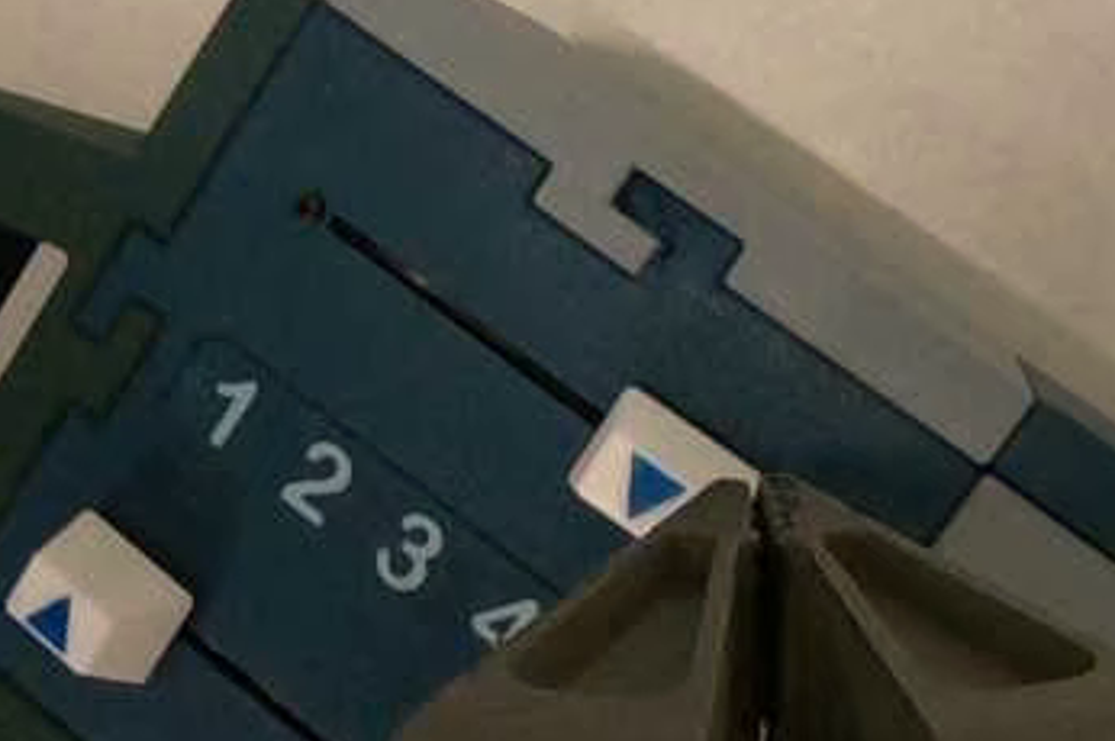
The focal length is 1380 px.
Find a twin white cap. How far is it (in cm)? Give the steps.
Pixel: (101, 597)
Endpoints: (33, 548), (159, 658)
Size in the image = sqrt((159 - 33)^2 + (658 - 548)^2) = 167 px
Physical size ≈ 2.1 cm
Distance = focal length * physical size / size in the image = 1380 * 2.1 / 167 = 17.4 cm
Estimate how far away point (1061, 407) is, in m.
0.16
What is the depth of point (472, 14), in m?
0.17
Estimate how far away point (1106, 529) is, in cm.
15.4
